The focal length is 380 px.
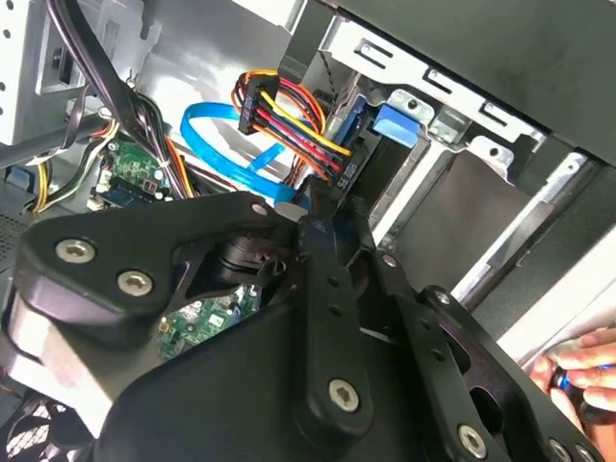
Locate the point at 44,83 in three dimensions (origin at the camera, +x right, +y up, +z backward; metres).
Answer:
(-0.145, 0.081, -0.209)

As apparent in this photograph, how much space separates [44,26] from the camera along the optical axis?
0.186 meters

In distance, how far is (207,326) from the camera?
15.21 inches

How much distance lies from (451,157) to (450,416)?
0.840 ft

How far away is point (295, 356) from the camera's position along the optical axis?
7.2cm

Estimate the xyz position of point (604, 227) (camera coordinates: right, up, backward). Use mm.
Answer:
(106, 1, -134)

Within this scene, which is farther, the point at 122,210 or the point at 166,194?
the point at 166,194

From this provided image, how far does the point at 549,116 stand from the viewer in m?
0.122

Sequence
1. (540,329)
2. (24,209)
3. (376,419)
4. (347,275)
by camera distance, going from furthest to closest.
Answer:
(540,329), (24,209), (347,275), (376,419)

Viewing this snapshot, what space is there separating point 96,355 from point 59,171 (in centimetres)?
33.2

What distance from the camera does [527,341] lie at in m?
0.376

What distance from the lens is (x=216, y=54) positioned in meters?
0.286

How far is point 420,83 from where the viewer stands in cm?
12.5

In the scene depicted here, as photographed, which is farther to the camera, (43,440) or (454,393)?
(43,440)

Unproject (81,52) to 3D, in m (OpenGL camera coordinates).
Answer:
(-0.102, 0.080, -0.171)

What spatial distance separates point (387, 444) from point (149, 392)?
40mm

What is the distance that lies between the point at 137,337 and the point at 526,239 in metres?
0.138

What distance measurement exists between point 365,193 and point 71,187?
27.7cm

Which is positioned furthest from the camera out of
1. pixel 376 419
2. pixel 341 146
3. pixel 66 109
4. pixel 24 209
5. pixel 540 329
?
pixel 540 329

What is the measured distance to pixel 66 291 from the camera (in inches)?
2.43

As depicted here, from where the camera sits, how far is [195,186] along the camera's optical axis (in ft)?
0.867

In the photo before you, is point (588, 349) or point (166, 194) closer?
point (166, 194)

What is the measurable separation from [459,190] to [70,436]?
36.7cm
